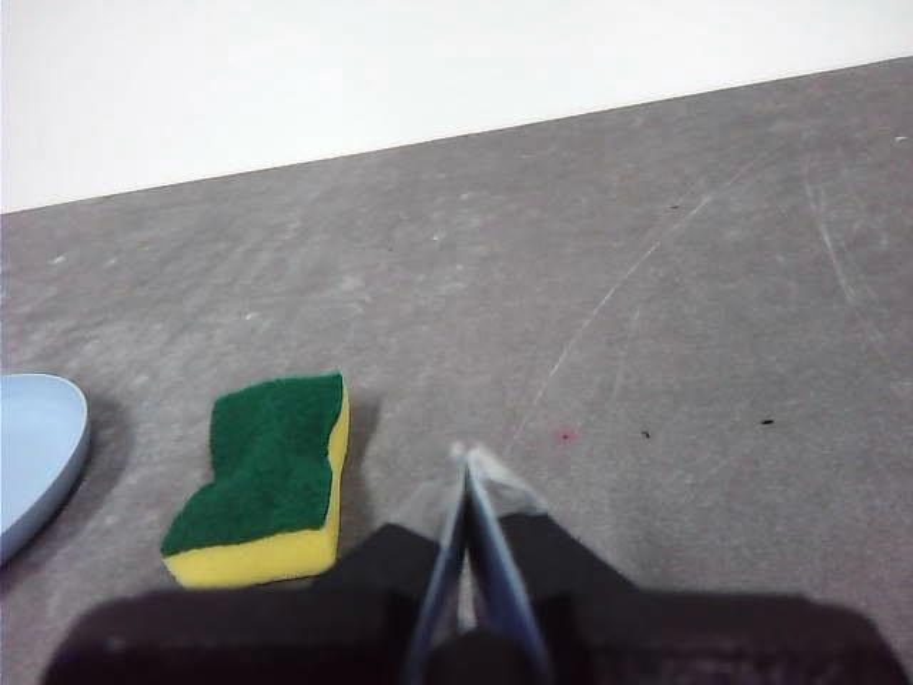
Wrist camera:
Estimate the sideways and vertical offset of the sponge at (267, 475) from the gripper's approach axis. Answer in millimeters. 84 mm to the left; 79 mm down
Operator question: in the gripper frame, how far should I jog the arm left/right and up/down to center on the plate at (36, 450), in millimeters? 248 mm to the left; 121 mm down
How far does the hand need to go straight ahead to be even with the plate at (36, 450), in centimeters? 20.9 cm
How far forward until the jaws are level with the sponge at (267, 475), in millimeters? 118 mm
